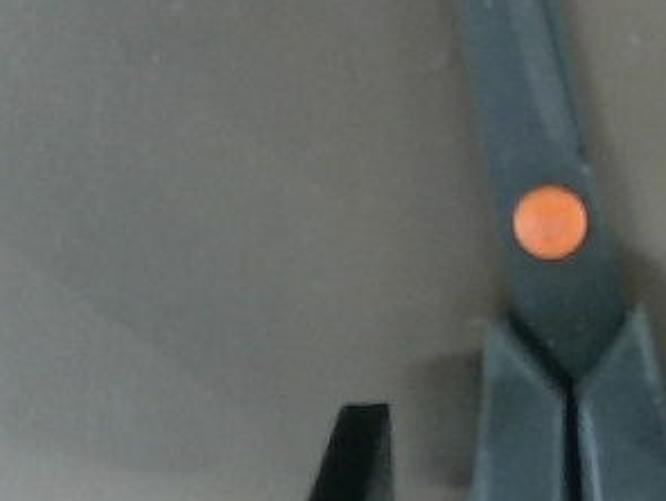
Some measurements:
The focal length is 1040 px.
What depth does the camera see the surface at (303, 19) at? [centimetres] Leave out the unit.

14.4

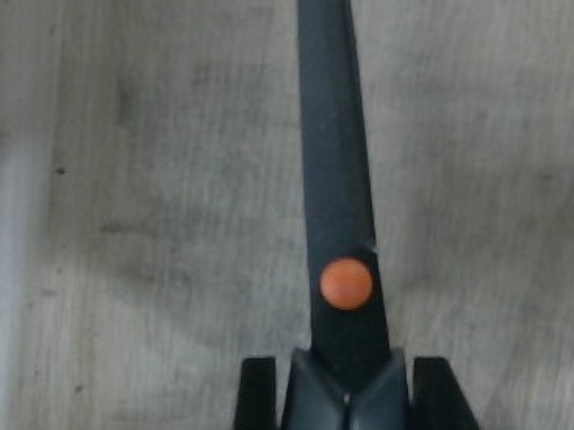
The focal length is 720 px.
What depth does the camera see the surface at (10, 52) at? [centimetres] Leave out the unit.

14.5

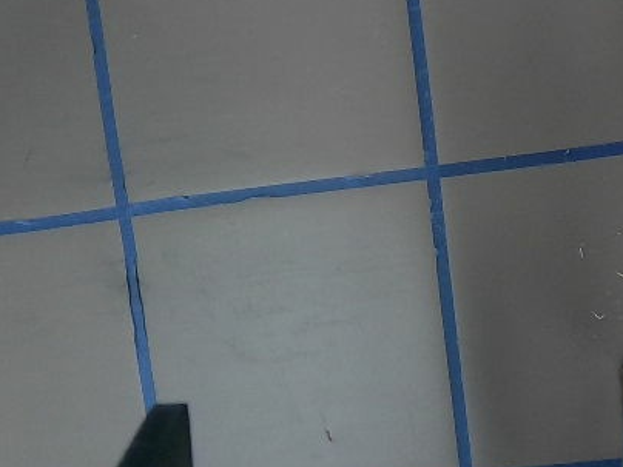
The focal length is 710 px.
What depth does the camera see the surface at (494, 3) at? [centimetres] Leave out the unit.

51.3

